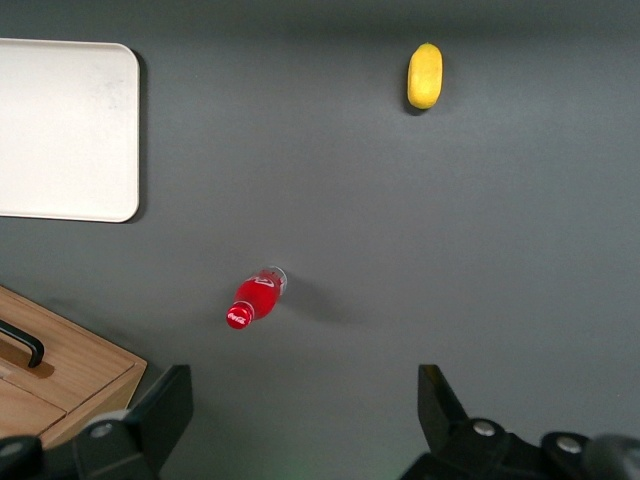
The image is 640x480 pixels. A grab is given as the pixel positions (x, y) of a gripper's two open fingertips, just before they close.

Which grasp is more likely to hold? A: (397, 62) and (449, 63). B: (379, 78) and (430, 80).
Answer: A

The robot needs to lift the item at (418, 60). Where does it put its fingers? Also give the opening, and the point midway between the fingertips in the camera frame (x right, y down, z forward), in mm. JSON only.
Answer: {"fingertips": [[400, 77], [444, 78]], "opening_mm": 65, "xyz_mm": [143, -238, 562]}

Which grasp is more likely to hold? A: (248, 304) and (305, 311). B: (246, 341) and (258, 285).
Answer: B

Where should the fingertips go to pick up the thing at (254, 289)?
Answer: [[231, 286], [267, 324]]

